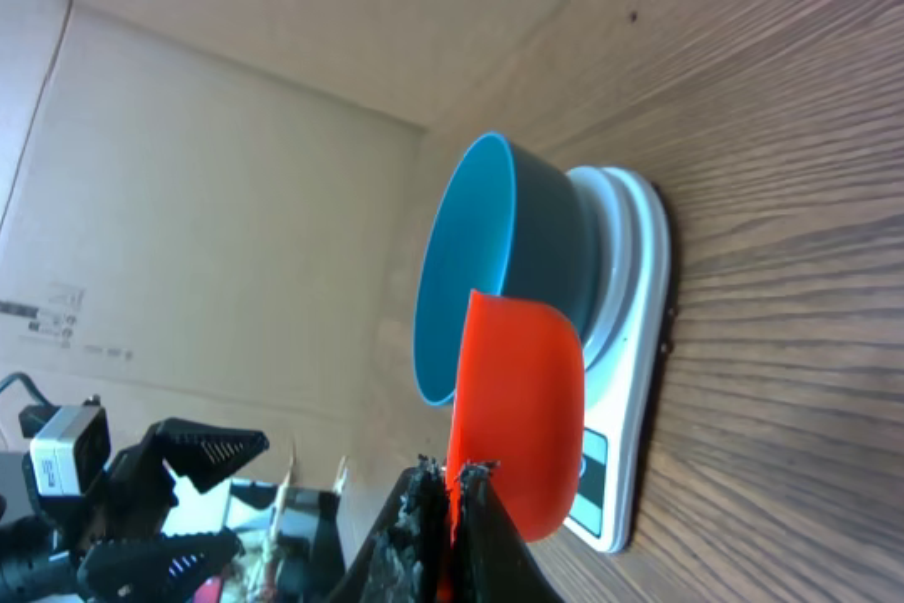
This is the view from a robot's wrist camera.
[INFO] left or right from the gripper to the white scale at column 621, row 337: right
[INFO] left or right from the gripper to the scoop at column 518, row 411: right
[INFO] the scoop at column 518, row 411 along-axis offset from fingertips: 0.9 in
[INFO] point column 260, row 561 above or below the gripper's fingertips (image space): below
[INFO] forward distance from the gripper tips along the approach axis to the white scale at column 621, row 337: 7.4 in
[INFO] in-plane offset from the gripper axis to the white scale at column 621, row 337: right by 3.4 in and down by 2.8 in
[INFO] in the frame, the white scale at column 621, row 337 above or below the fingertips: above
